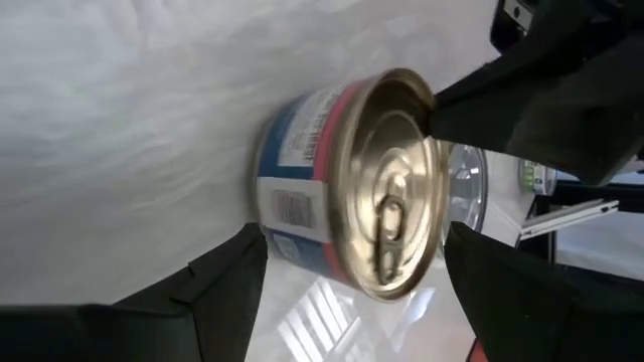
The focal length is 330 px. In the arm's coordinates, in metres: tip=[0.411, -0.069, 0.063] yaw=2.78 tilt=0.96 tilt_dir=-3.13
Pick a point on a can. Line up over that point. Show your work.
Can: pixel (352, 175)
Spot straight below the gripper: (355, 240)
Offset right in the image ~ -0.007 m
Offset up in the image ~ 0.022 m
Image right, in the arm's axes = (cos(yaw), sin(yaw)) = (cos(2.78), sin(2.78)) = (-0.935, 0.354)
Image up, in the arm's axes = (-sin(yaw), cos(yaw)) = (-0.354, -0.935)
Move = offset right * image right + offset up * image up = -0.007 * (-0.935, 0.354) + 0.022 * (-0.354, -0.935) = (-0.001, -0.023) m
Goal = tip + move = (0.411, -0.069) + (-0.001, -0.023) = (0.410, -0.092) m
Length of the move = sqrt((-0.001)**2 + (-0.023)**2) = 0.023 m
Lined up to begin with (within 0.02 m)? 0.023 >= 0.02, so no
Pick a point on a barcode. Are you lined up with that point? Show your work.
Barcode: pixel (292, 202)
Spot straight below the gripper: (355, 240)
Offset right in the image ~ -0.017 m
Offset up in the image ~ 0.013 m
Image right, in the arm's axes = (cos(yaw), sin(yaw)) = (cos(2.78), sin(2.78)) = (-0.935, 0.354)
Image up, in the arm's axes = (-sin(yaw), cos(yaw)) = (-0.354, -0.935)
Move = offset right * image right + offset up * image up = -0.017 * (-0.935, 0.354) + 0.013 * (-0.354, -0.935) = (0.011, -0.018) m
Goal = tip + move = (0.411, -0.069) + (0.011, -0.018) = (0.422, -0.087) m
Length of the move = sqrt(0.011**2 + (-0.018)**2) = 0.021 m
Lined up (within 0.02 m)? 0.021 >= 0.02, so no
